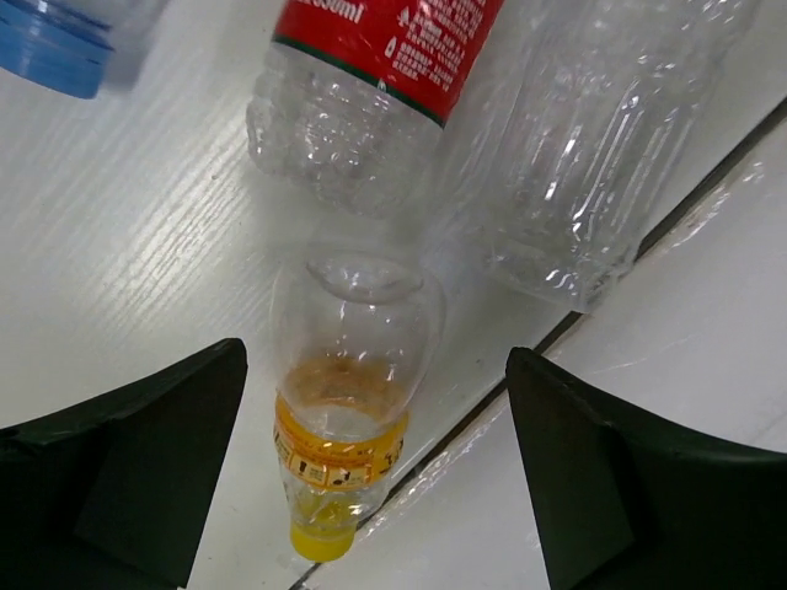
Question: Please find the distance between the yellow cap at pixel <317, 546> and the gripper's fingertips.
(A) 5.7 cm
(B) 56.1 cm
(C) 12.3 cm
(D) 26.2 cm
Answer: C

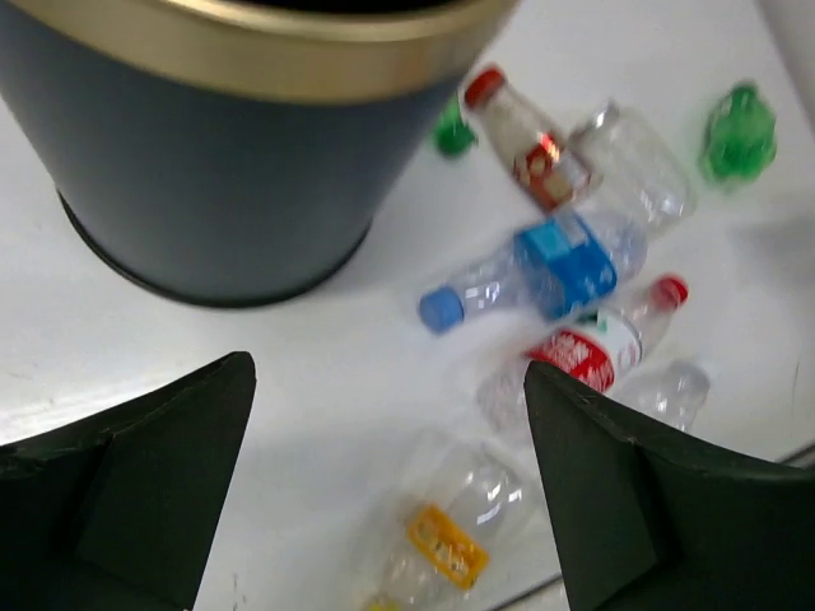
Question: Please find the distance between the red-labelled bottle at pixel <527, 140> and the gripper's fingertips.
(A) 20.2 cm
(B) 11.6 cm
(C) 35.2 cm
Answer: C

